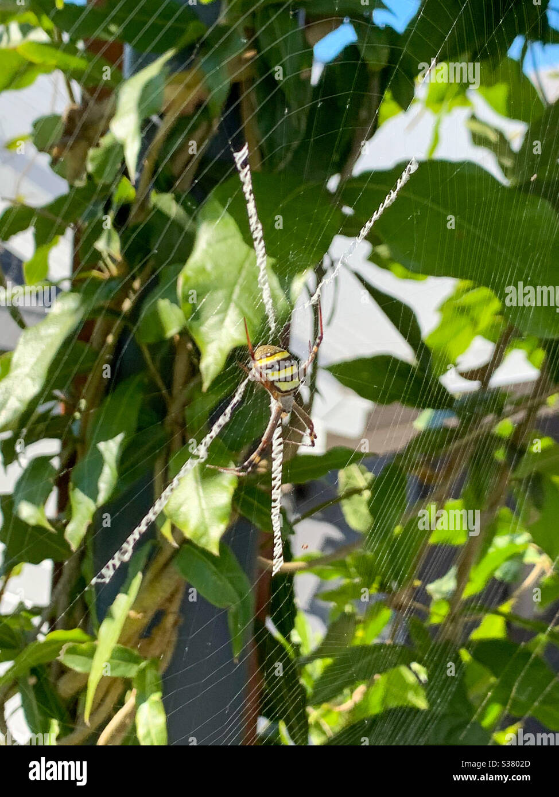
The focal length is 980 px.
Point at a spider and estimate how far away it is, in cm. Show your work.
Pixel: (279, 387)
Edges: (245, 475), (319, 301)
Apparent size = sqrt((319 - 245)^2 + (475 - 301)^2) = 189 px
True size: about 4.0 cm
Depth = focal length * true size / apparent size = 980 * 4.0 / 189 = 20.7 cm
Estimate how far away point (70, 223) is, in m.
0.218
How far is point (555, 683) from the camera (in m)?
0.242
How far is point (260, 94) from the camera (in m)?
0.209
